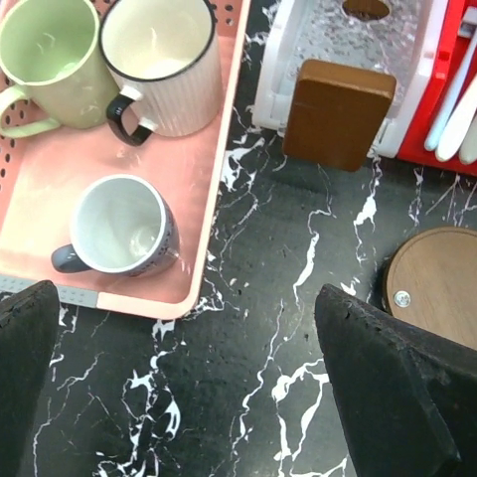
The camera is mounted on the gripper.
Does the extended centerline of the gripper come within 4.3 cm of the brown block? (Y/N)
N
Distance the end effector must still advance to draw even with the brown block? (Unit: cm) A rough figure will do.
16 cm
